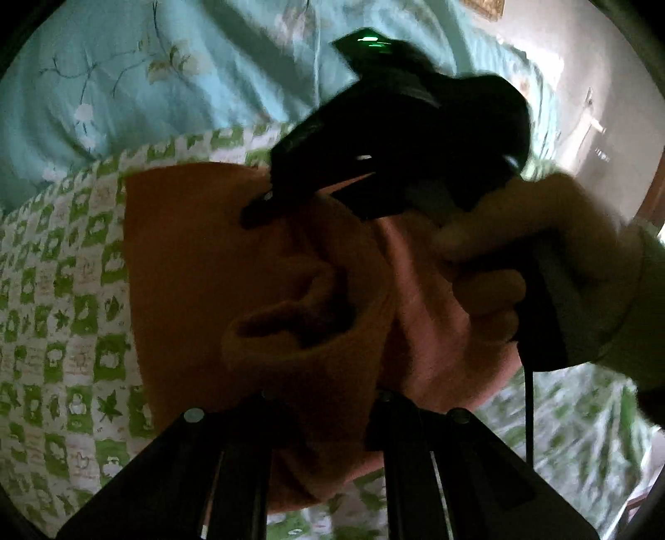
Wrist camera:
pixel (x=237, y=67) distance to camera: 0.206 metres
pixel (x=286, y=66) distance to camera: 0.210 metres
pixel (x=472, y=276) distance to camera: 0.082 metres
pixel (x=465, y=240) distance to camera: 0.078 metres
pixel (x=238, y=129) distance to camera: 0.242 metres
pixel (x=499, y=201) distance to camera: 0.068 metres
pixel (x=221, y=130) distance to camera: 0.238 metres
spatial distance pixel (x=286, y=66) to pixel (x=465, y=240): 0.275 metres
